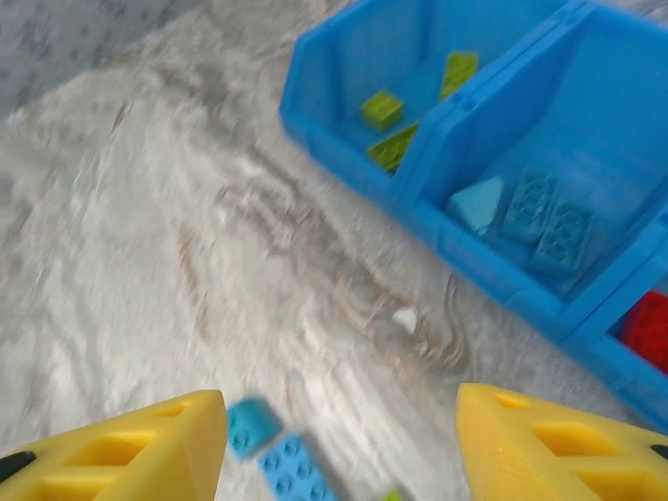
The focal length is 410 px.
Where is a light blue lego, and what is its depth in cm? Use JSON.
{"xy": [474, 206], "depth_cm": 33.9}
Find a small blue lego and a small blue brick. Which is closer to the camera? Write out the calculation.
Small blue lego: pixel (532, 203), depth ≈ 35.3 cm
Small blue brick: pixel (254, 425), depth ≈ 27.8 cm
Comparison: 27.8 < 35.3
Closer to the camera: small blue brick
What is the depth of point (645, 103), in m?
0.343
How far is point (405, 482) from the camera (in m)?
0.275
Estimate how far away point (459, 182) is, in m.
0.360
